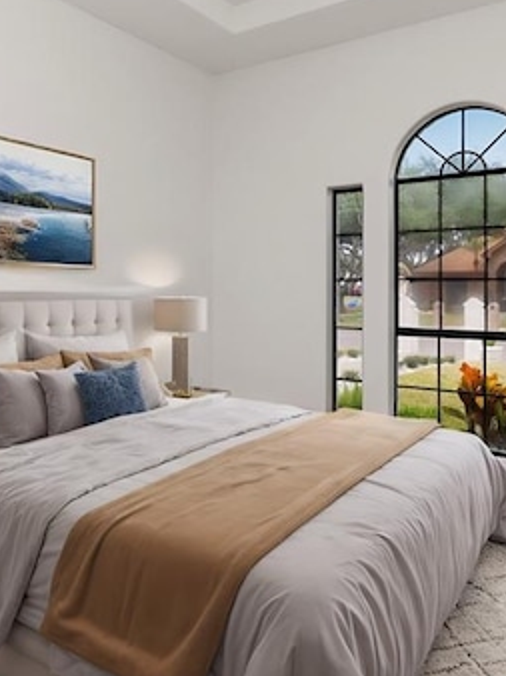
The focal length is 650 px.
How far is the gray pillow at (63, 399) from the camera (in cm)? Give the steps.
Edges: (61, 368), (61, 434)
True size ≈ 31.1 cm
Size in pixels = 434 - 368 = 66 px
Depth = focal length · true size / size in pixels = 650 · 31.1 / 66 = 306.3 cm
